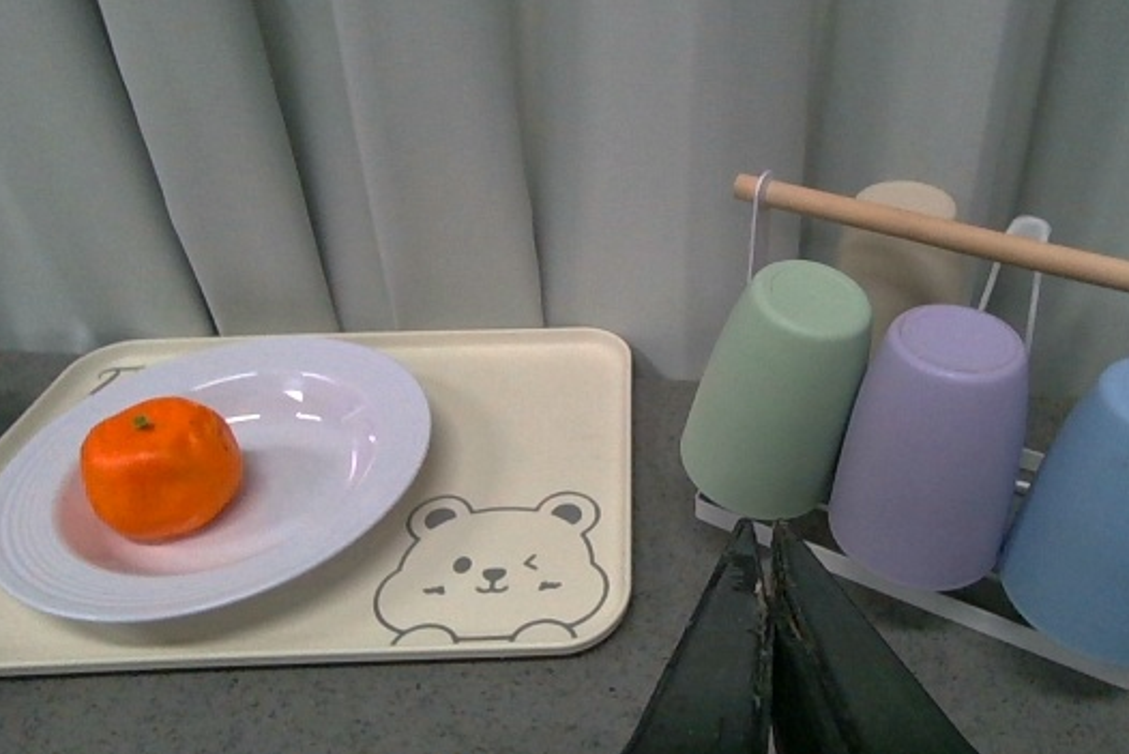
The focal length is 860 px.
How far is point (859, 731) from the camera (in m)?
0.068
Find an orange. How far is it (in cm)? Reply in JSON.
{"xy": [162, 465], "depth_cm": 43.0}
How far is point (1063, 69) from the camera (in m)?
0.511
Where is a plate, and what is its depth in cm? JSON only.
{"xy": [329, 471], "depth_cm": 49.9}
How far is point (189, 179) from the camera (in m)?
0.514
